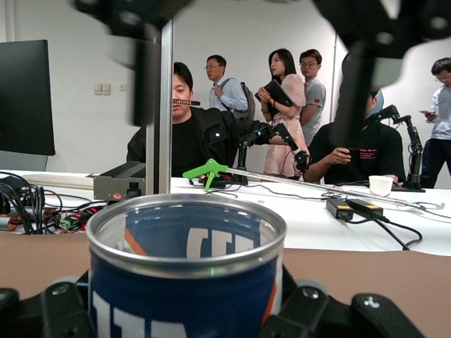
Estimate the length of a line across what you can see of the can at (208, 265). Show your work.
True size ≈ 6.3 cm
Endpoints: (90, 265), (281, 265)
Size in pixels = 281 − 90 = 191 px
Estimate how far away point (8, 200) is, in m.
0.680
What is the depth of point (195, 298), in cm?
8.3
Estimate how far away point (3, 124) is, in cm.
87.3
